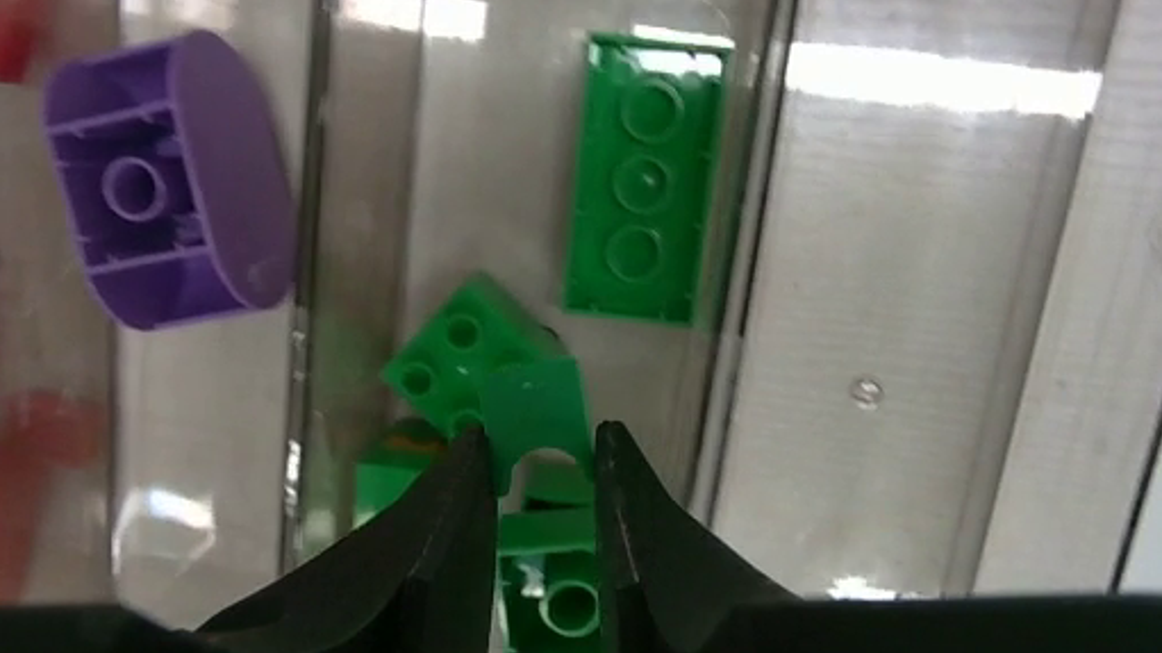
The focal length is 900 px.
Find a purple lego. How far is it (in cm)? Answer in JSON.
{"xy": [162, 142], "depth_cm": 19.0}
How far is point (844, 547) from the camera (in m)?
0.23
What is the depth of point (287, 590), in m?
0.08
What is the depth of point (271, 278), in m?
0.21
